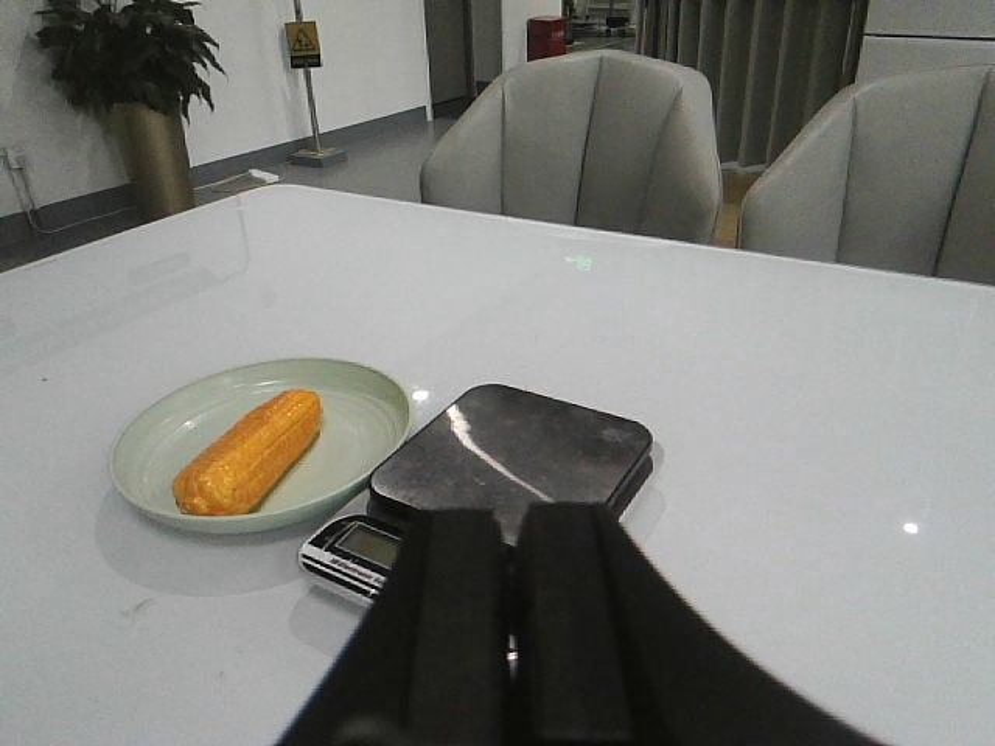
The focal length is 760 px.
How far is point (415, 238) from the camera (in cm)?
95.5
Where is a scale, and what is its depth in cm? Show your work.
Location: (507, 459)
Edge pixels: (316, 532), (633, 421)
Apparent size = √((633 - 316)² + (532 - 421)²) = 336 px
Physical size ≈ 20.8 cm
Distance = focal length · physical size / apparent size = 760 · 20.8 / 336 = 47.0 cm
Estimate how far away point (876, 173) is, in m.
1.03
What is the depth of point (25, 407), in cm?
61.6
